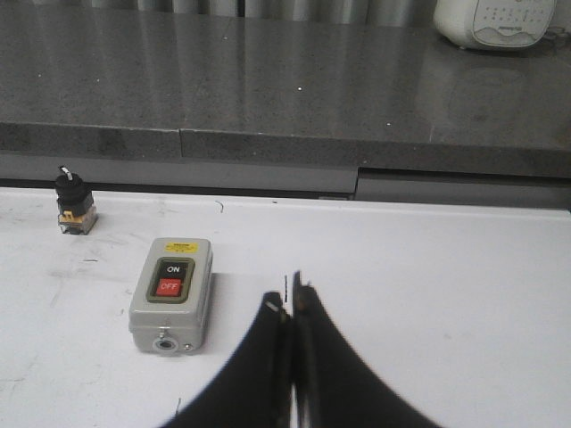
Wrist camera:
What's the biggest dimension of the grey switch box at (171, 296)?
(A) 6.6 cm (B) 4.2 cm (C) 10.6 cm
(C) 10.6 cm
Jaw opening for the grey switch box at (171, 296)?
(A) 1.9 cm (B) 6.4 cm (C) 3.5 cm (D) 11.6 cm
(B) 6.4 cm
